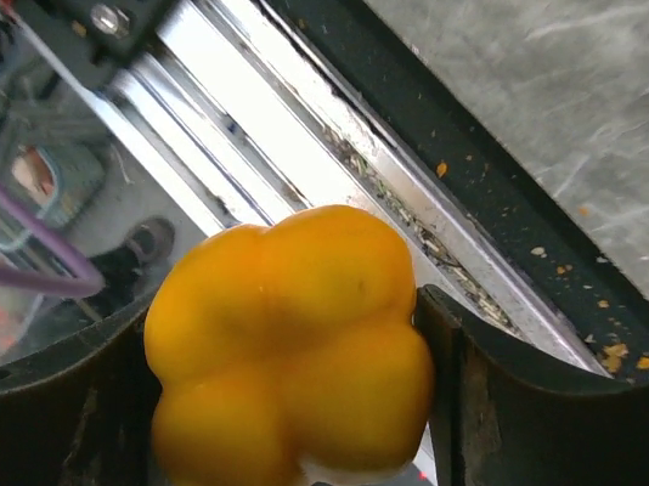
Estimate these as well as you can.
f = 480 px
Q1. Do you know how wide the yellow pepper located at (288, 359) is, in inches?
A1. The real-world width of the yellow pepper located at (288, 359) is close to 2.2 inches.

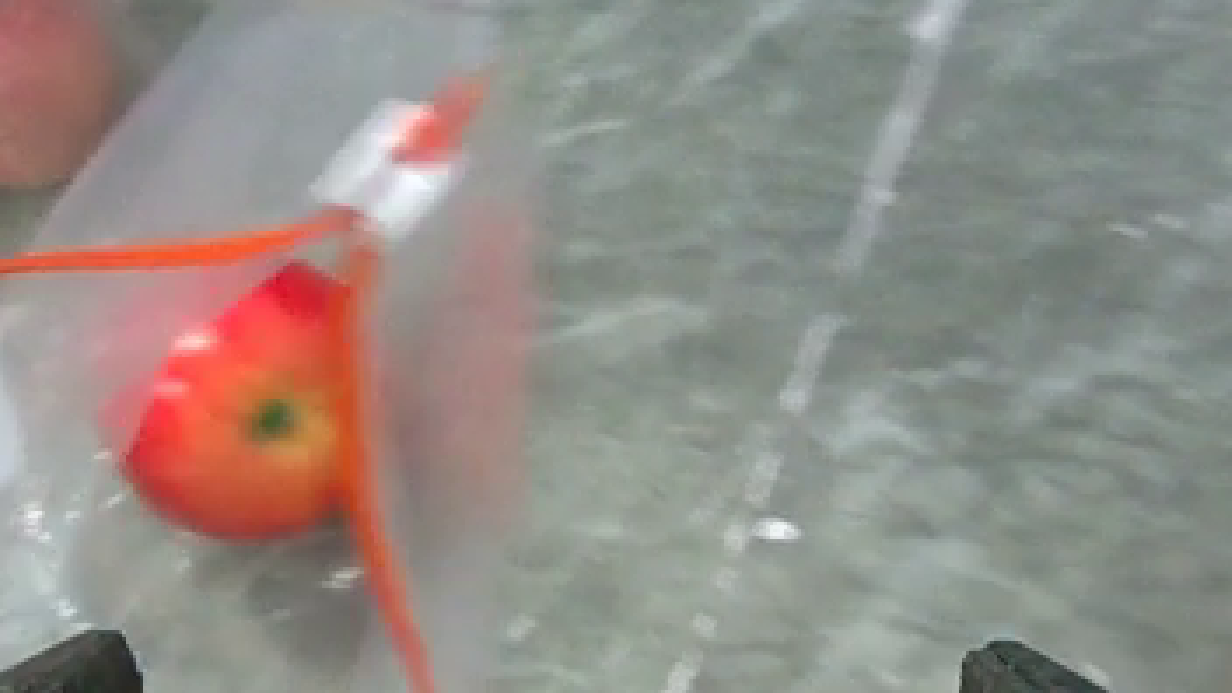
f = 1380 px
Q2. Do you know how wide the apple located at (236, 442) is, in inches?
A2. The real-world width of the apple located at (236, 442) is close to 2.2 inches.

